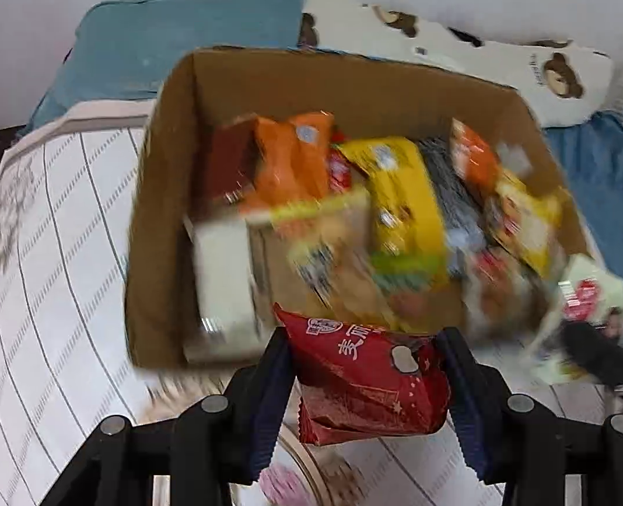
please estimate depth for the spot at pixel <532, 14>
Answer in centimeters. The spot at pixel <532, 14> sits about 74.2 centimeters away.
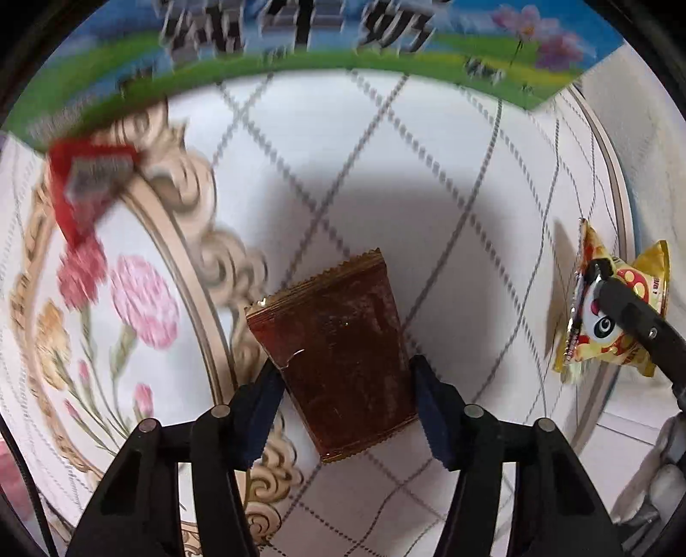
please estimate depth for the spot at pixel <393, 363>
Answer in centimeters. The spot at pixel <393, 363> sits about 10.2 centimeters away.
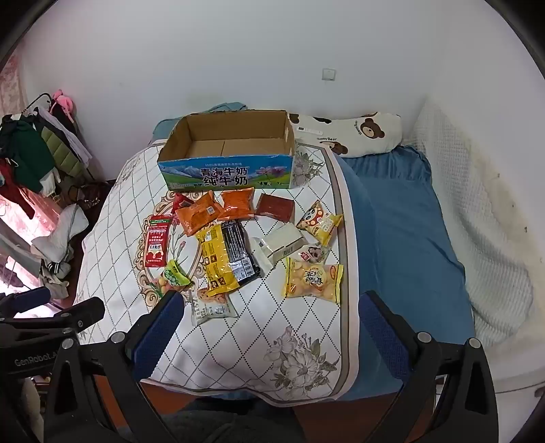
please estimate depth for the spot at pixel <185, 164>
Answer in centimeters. The spot at pixel <185, 164> sits about 45.1 centimeters away.
